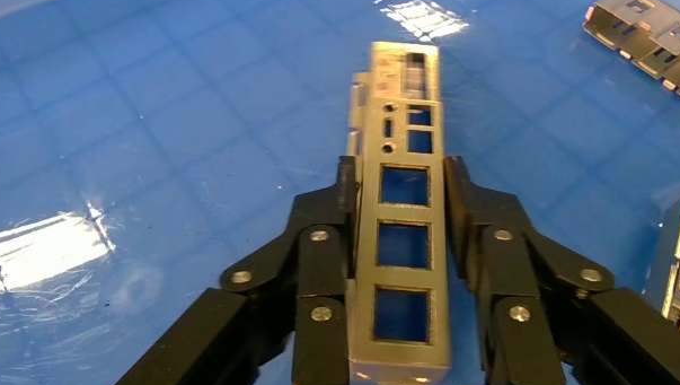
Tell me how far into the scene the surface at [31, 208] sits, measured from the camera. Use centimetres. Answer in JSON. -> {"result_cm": 19.3}
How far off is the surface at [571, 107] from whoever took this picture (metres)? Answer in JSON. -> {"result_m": 0.213}
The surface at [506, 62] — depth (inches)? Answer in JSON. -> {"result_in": 9.0}
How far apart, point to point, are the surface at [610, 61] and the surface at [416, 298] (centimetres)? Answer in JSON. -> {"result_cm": 16.9}
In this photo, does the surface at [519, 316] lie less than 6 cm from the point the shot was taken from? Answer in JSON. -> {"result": false}
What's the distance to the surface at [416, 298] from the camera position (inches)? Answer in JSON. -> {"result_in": 5.6}
